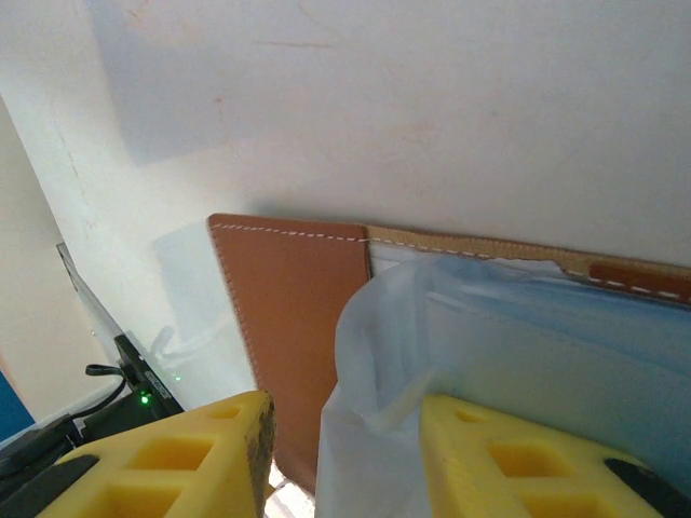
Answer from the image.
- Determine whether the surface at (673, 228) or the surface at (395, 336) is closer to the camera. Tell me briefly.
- Closer: the surface at (673, 228)
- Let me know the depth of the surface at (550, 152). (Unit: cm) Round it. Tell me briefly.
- About 6 cm from the camera.
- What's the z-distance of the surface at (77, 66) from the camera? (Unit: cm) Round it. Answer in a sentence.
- It's roughly 21 cm from the lens.
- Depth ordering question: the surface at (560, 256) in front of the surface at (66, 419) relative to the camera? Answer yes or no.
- Yes
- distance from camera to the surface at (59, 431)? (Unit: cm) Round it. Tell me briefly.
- 35 cm.
